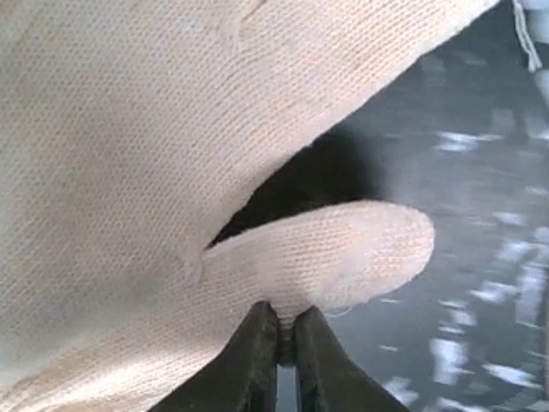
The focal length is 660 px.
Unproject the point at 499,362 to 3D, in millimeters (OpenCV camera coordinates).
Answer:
(63, 44, 179)

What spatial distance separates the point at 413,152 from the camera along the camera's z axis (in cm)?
15.5

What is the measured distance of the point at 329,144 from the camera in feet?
0.498

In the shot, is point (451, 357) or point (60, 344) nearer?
point (60, 344)

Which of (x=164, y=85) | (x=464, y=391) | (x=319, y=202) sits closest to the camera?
(x=164, y=85)

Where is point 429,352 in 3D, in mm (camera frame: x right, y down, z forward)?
(42, 40, 175)

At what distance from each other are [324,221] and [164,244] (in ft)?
0.116

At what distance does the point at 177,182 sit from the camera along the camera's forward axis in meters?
0.139

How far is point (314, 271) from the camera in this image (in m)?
0.140

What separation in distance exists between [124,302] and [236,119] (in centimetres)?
4.8

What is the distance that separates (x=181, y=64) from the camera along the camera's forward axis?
0.132 metres

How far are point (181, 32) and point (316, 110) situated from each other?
31 mm

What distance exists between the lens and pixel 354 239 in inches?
5.42

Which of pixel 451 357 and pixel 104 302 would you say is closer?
pixel 104 302

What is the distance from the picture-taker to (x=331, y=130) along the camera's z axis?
15.1 centimetres

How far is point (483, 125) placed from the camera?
0.154m

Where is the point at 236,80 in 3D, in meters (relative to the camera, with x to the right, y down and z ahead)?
(-0.008, -0.025, 0.133)

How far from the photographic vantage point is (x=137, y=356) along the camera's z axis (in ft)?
0.492

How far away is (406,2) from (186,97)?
0.047m

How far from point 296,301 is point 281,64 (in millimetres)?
50

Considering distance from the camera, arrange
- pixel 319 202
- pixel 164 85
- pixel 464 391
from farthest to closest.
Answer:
pixel 464 391 > pixel 319 202 > pixel 164 85

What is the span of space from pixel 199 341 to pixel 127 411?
0.033 meters

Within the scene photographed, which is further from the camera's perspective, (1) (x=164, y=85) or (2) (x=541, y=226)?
(2) (x=541, y=226)
